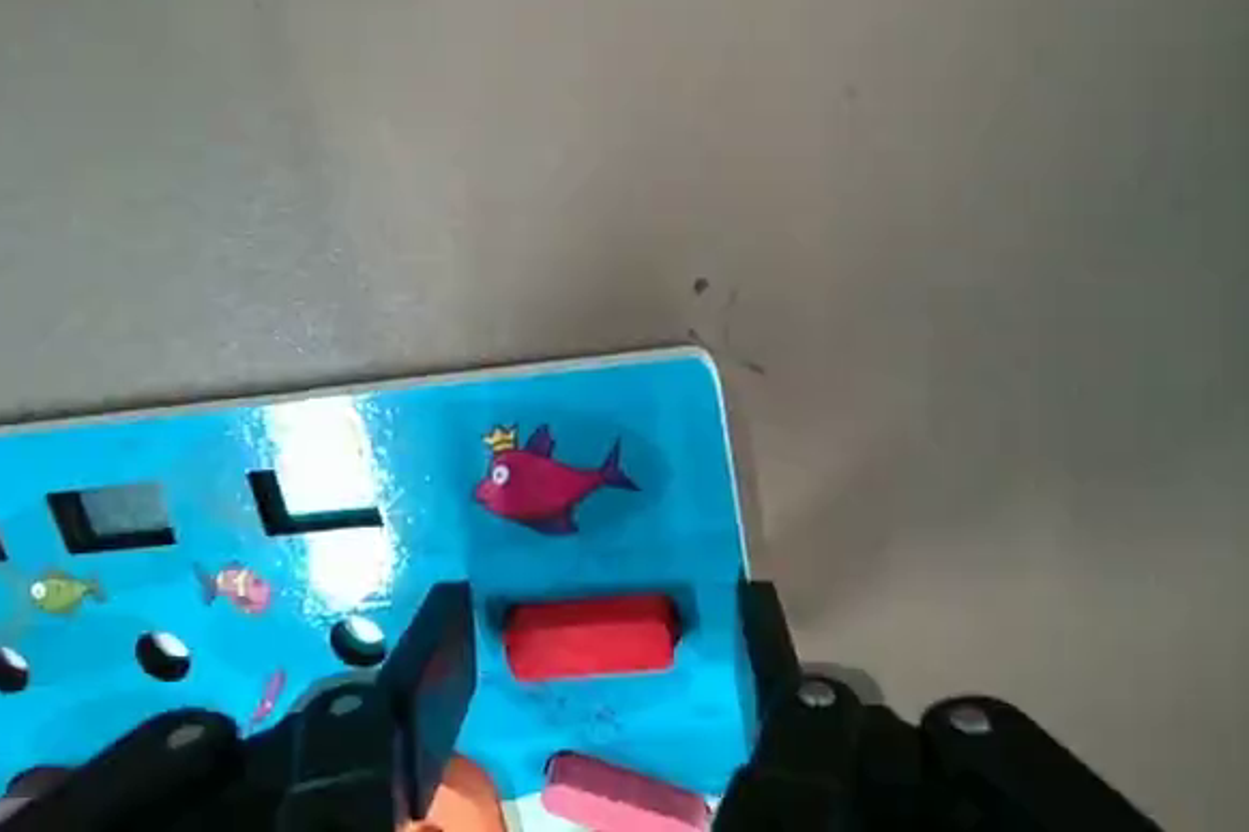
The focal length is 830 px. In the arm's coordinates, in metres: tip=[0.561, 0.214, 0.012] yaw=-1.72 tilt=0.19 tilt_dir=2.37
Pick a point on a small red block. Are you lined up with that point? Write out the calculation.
Small red block: at (612, 633)
Where the gripper would land: (611, 602)
Error right in the image: about 0.001 m
Error up in the image: about -0.005 m
Image right, in the arm's axes = (cos(yaw), sin(yaw)) = (cos(-1.72), sin(-1.72)) = (-0.149, -0.989)
Image up, in the arm's axes = (-sin(yaw), cos(yaw)) = (0.989, -0.149)
Move = error right * image right + error up * image up = 0.001 * (-0.149, -0.989) + (-0.005) * (0.989, -0.149) = (-0.005, 0.000) m
Target = tip + move = (0.561, 0.214) + (-0.005, 0.000) = (0.556, 0.214) m
Length of the move = sqrt((-0.005)^2 + 0.000^2) = 0.005 m
Lined up (within 0.02 m)? 0.005 < 0.02, so yes
